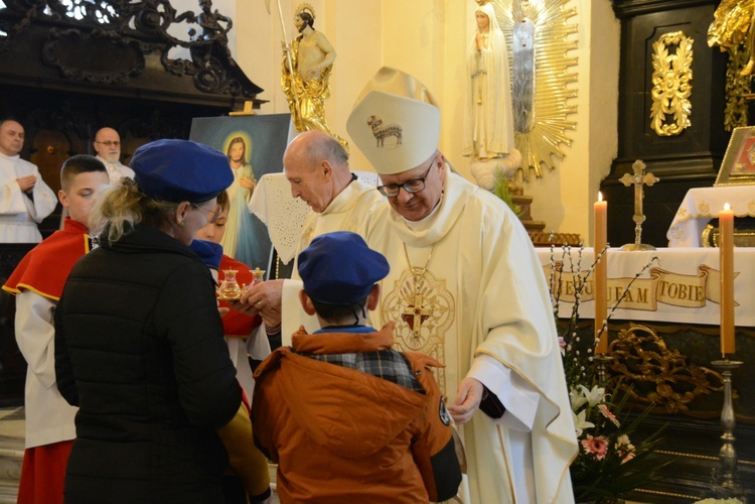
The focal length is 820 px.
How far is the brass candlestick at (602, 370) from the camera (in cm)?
301.6
